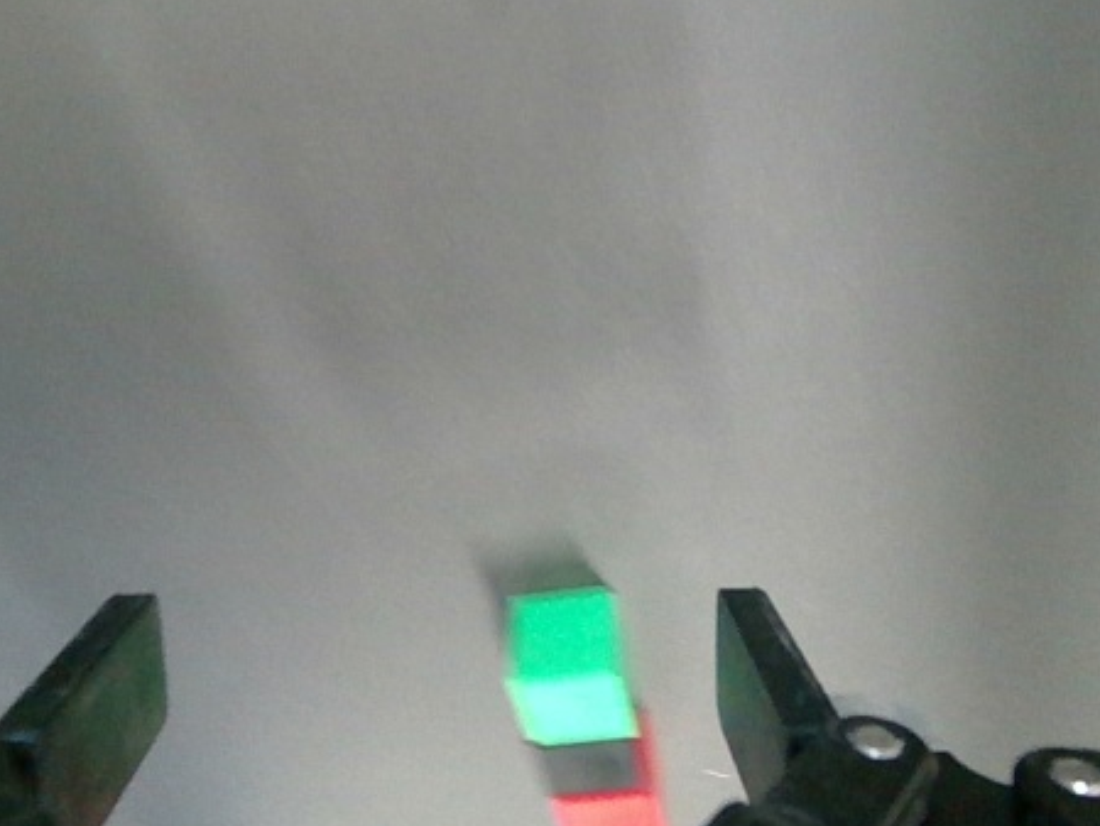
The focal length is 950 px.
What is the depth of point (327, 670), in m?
0.362
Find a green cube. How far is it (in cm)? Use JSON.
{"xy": [569, 687], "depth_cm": 29.9}
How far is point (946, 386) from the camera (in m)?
0.274
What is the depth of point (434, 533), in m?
0.319
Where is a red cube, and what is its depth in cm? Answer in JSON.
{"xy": [601, 822], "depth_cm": 37.4}
